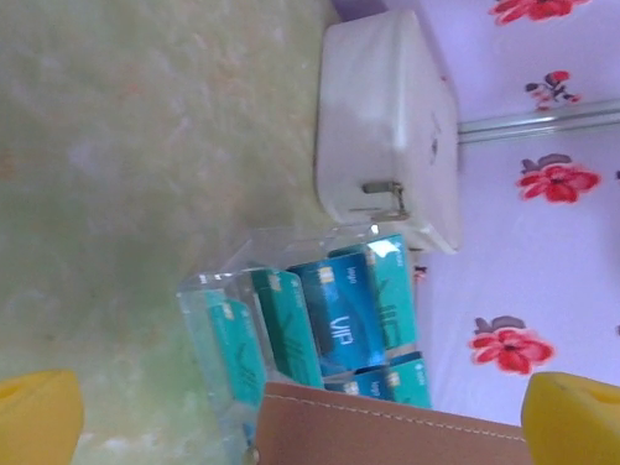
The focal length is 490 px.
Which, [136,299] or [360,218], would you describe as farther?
[360,218]

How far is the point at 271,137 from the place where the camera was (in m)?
0.415

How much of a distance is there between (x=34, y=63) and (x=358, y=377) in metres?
0.281

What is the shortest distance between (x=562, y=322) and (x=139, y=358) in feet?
2.193

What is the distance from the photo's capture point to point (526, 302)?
76.9cm

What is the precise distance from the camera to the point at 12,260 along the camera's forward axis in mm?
209

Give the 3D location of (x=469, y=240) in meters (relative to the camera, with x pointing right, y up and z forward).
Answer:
(0.270, -0.013, 0.832)

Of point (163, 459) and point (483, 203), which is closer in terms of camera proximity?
point (163, 459)

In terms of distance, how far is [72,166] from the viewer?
0.237 metres

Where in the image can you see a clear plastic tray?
[203,299]

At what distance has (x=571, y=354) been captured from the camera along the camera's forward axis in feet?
2.376

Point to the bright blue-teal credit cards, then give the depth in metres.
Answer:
(339, 312), 0.338 metres

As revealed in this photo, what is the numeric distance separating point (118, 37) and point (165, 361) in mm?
190

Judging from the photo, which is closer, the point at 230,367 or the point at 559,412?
the point at 559,412

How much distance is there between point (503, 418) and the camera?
2.432 ft

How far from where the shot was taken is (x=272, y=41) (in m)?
0.423

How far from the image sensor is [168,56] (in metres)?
0.303

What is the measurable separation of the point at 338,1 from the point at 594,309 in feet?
1.863

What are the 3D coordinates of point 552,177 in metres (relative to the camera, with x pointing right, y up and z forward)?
(0.395, 0.090, 0.797)
